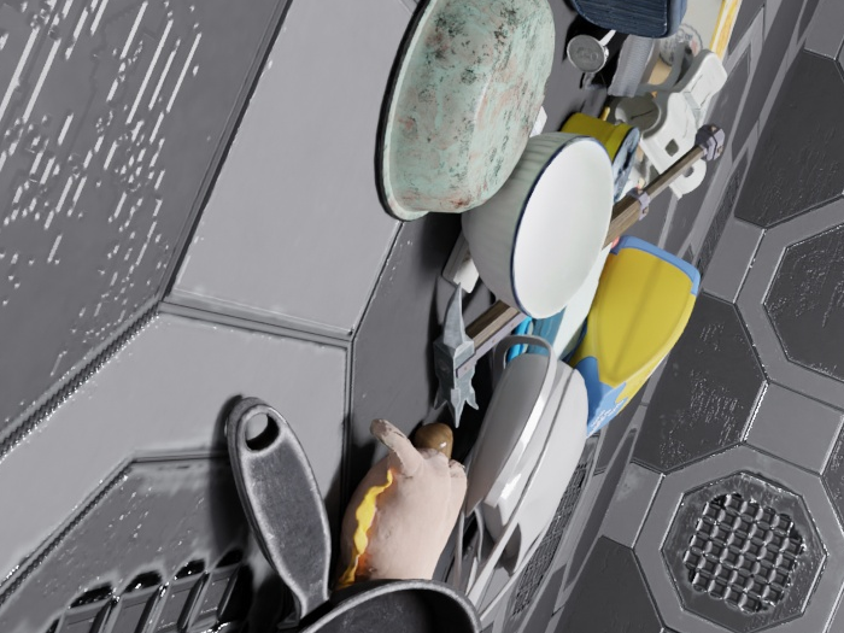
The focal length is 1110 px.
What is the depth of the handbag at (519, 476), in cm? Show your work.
Opposite edges: (558, 355), (473, 606)
Physical size across the view ≈ 21.4 cm
Size in pixels = √((558 - 473)² + (606 - 355)²) = 265 px
Distance from the camera = focal length · physical size / size in pixels = 1110 · 21.4 / 265 = 89.6 cm
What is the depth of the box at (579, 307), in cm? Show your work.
Opposite edges: (644, 207), (543, 343)
Physical size across the view ≈ 15.2 cm
Size in pixels = √((644 - 543)² + (343 - 207)²) = 169 px
Distance from the camera = focal length · physical size / size in pixels = 1110 · 15.2 / 169 = 99.8 cm
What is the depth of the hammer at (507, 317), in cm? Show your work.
Opposite edges: (715, 124), (445, 403)
Physical size across the view ≈ 29.2 cm
Size in pixels = √((715 - 445)² + (403 - 124)²) = 388 px
Distance from the camera = focal length · physical size / size in pixels = 1110 · 29.2 / 388 = 83.5 cm
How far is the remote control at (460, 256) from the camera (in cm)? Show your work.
Opposite edges: (541, 105), (461, 292)
Physical size across the view ≈ 13.7 cm
Size in pixels = √((541 - 461)² + (292 - 105)²) = 203 px
Distance from the camera = focal length · physical size / size in pixels = 1110 · 13.7 / 203 = 74.9 cm
